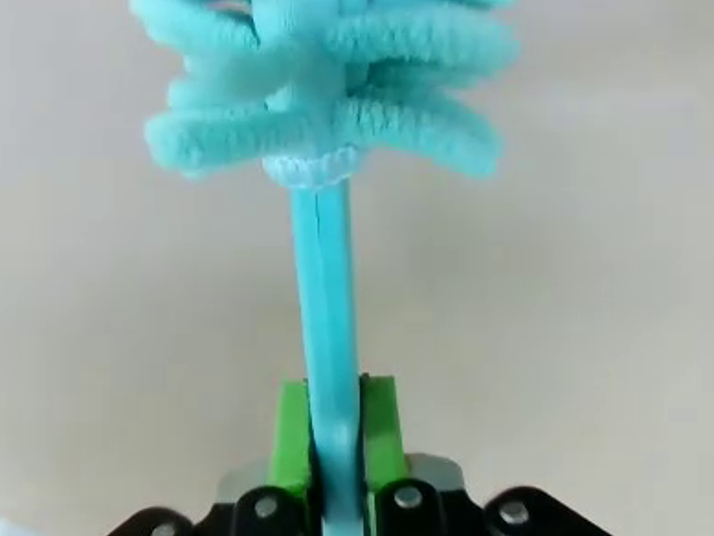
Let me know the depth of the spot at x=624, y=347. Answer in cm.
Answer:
approx. 31.6 centimetres
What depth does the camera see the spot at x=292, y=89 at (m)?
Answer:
approx. 0.122 metres
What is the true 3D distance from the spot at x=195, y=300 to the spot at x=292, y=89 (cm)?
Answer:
approx. 23.1 centimetres
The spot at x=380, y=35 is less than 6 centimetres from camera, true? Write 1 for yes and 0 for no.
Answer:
0
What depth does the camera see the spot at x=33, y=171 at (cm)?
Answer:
approx. 33.0 centimetres
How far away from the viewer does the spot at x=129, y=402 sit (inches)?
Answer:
approx. 14.0 inches
